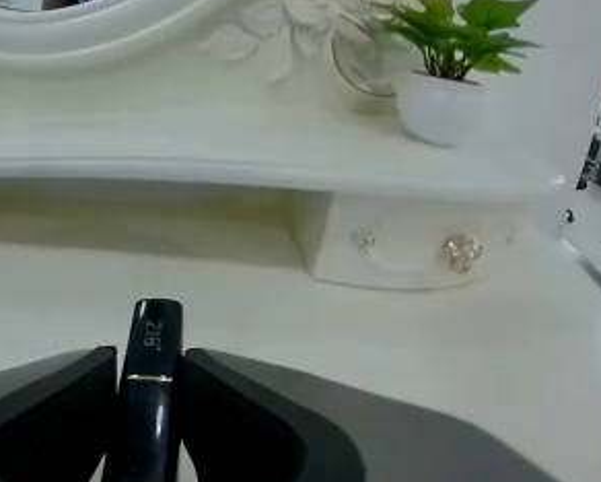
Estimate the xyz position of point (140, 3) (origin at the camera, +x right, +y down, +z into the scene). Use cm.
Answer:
(-10.0, -17.5, 16.7)

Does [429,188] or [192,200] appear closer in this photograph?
[429,188]

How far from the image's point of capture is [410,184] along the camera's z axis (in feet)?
0.57

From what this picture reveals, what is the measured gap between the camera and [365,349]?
191 millimetres

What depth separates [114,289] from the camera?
0.18 m

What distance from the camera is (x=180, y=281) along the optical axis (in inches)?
7.92

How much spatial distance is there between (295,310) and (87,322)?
0.13m

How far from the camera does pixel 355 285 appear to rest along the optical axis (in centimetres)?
23.0

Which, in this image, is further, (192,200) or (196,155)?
(192,200)

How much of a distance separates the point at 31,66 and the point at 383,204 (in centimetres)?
28.7

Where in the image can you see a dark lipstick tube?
[145,404]

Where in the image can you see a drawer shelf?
(180,184)

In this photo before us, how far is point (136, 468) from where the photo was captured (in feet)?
0.26

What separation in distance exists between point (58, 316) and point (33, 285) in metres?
0.04

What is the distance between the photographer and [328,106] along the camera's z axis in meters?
0.27

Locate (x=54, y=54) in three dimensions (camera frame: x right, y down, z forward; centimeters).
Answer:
(-18.1, -15.1, 16.4)

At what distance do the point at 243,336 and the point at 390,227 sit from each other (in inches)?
4.29

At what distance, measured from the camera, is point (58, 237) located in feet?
0.67

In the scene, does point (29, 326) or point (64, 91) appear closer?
point (29, 326)
